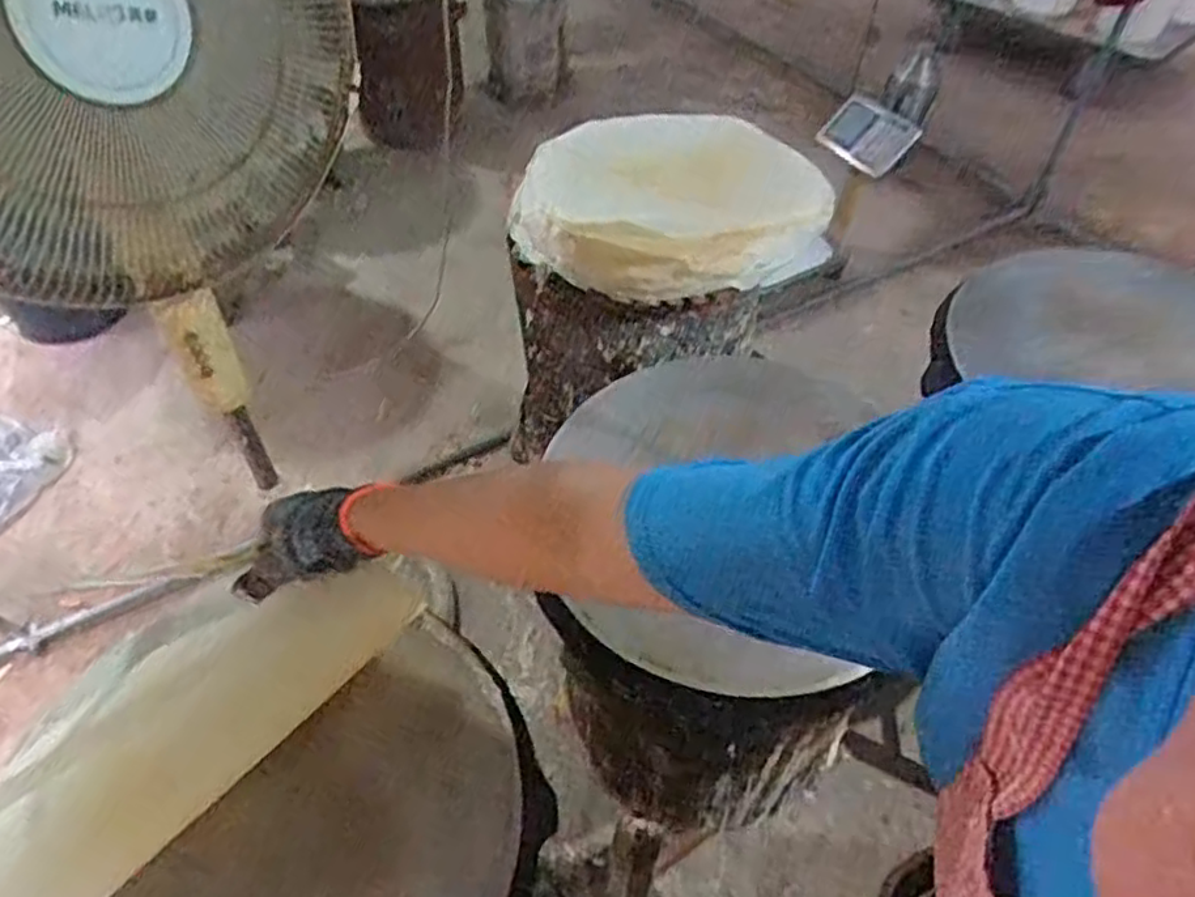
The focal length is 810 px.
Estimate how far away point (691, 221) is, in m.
0.97
